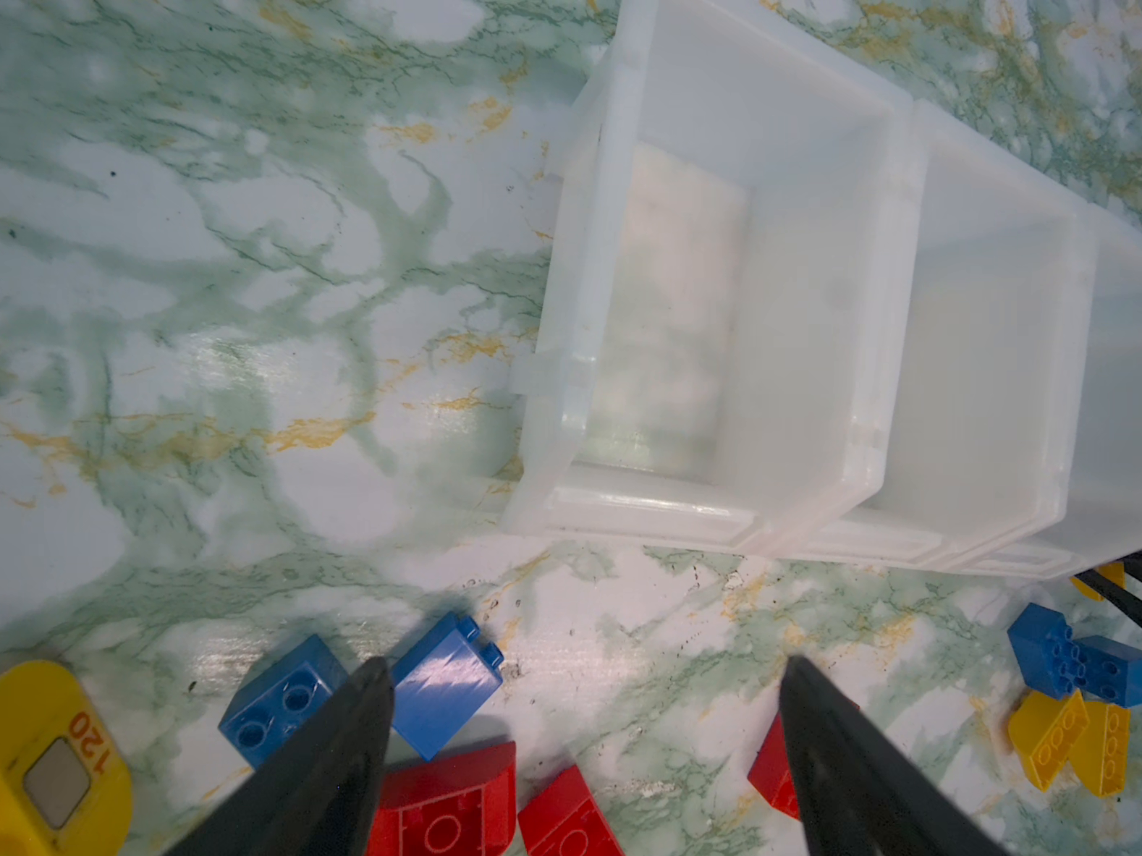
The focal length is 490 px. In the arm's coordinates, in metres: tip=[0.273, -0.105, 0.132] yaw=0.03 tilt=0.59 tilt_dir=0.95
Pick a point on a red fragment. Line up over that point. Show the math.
Red fragment: pixel (445, 818)
Where the gripper would land: (469, 529)
Offset right in the image ≈ -0.013 m
Offset up in the image ≈ -0.100 m
Image right, in the arm's axes = (cos(yaw), sin(yaw)) = (cos(0.03), sin(0.03)) = (1.000, 0.030)
Image up, in the arm's axes = (-sin(yaw), cos(yaw)) = (-0.030, 1.000)
Move = offset right × image right + offset up × image up = -0.013 × (1.000, 0.030) + (-0.100) × (-0.030, 1.000) = (-0.010, -0.100) m
Target = tip + move = (0.273, -0.105) + (-0.010, -0.100) = (0.263, -0.205) m
Distance to move = √((-0.010)² + (-0.100)²) = 0.100 m
Already lined up (within 0.02 m)? 0.100 ≥ 0.02, so no
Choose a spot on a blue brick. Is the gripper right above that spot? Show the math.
Blue brick: pixel (449, 671)
Where the gripper would land: (469, 529)
Offset right in the image ≈ -0.010 m
Offset up in the image ≈ -0.048 m
Image right, in the arm's axes = (cos(yaw), sin(yaw)) = (cos(0.03), sin(0.03)) = (1.000, 0.030)
Image up, in the arm's axes = (-sin(yaw), cos(yaw)) = (-0.030, 1.000)
Move = offset right × image right + offset up × image up = -0.010 × (1.000, 0.030) + (-0.048) × (-0.030, 1.000) = (-0.009, -0.048) m
Target = tip + move = (0.273, -0.105) + (-0.009, -0.048) = (0.264, -0.153) m
Distance to move = √((-0.009)² + (-0.048)²) = 0.049 m
Lined up (within 0.02 m)? 0.049 ≥ 0.02, so no
